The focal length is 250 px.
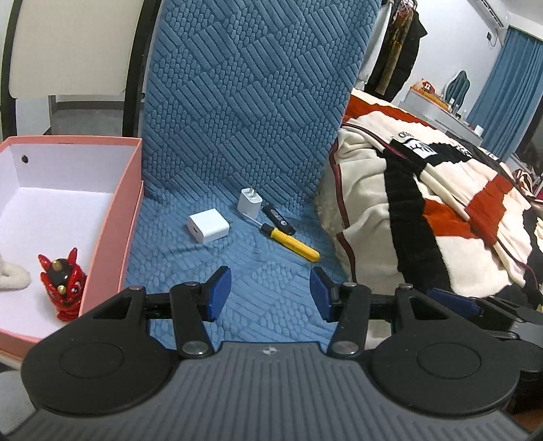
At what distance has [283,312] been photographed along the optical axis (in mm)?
349

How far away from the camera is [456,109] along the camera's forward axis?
2.030m

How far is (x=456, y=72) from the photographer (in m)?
1.789

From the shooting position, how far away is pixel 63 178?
361 millimetres

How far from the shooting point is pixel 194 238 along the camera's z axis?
406 millimetres

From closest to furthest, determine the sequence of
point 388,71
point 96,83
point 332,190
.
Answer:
point 96,83
point 332,190
point 388,71

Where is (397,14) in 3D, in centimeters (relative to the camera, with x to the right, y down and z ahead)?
(80.4, -127.5, 110.5)

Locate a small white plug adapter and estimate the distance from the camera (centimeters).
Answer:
(249, 202), 46.4 centimeters

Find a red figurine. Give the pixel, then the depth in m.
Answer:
[62, 286], 0.192 m

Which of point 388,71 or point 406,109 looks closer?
point 388,71

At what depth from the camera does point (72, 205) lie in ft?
1.181

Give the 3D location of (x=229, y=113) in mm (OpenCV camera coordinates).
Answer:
(-70, -170, 404)

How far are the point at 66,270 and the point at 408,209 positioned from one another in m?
0.464

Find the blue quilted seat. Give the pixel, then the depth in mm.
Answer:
[271, 271], 402 mm

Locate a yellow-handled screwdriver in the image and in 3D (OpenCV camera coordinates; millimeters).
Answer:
[293, 243], at (39, 50, 447)

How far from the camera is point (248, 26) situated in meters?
0.322

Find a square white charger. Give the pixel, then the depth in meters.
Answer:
(207, 225), 0.402 meters

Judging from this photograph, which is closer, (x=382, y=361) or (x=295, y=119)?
(x=382, y=361)

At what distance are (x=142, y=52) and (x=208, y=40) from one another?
10.9 centimetres

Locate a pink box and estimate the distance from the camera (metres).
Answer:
[112, 234], 0.242 metres

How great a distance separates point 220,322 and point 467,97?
3.173 meters

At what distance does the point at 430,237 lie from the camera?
0.320m

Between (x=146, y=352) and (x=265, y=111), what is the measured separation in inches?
16.58
